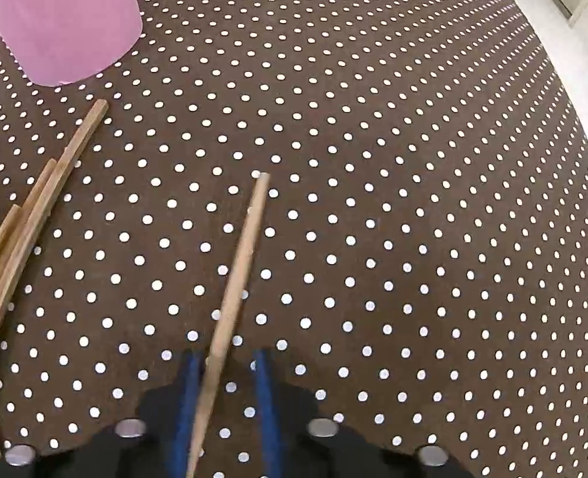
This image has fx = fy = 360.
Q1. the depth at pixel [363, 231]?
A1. 15.8 centimetres

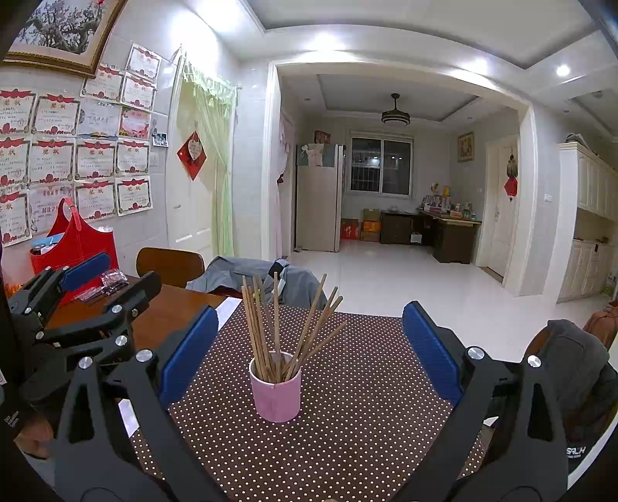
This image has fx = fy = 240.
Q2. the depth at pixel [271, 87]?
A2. 205.9 centimetres

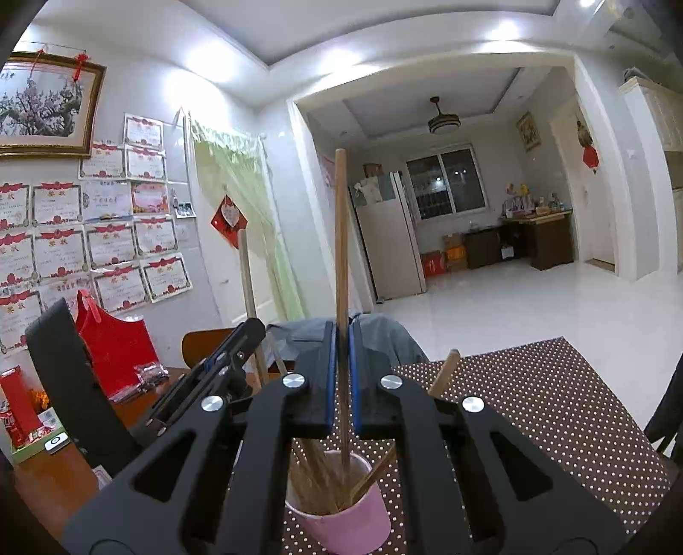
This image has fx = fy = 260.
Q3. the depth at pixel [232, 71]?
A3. 154.5 centimetres

